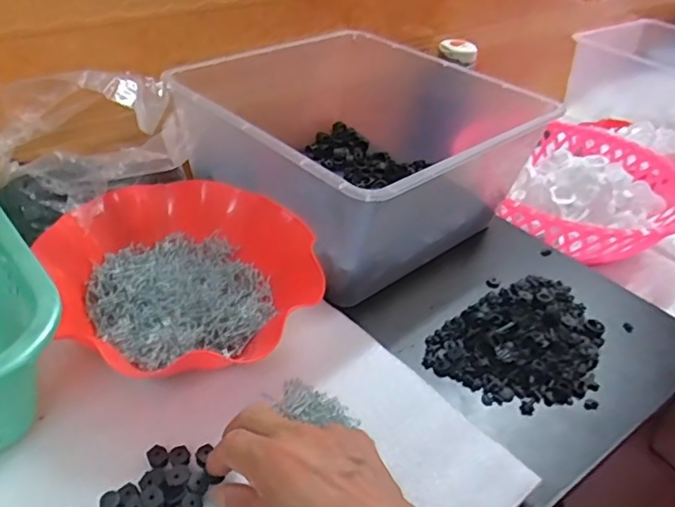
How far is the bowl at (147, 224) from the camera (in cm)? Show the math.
Opposite edges: (47, 273), (325, 275)
Real size ≈ 23.4 cm
Size in the image = √((325 - 47)² + (275 - 273)²) = 278 px
Focal length ≈ 570 px
Depth = focal length · real size / size in the image = 570 · 23.4 / 278 = 48.0 cm
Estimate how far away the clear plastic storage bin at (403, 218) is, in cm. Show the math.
Opposite edges: (178, 107), (563, 107)
Real size ≈ 41.8 cm
Size in the image = 563 - 178 = 385 px
Depth = focal length · real size / size in the image = 570 · 41.8 / 385 = 61.9 cm
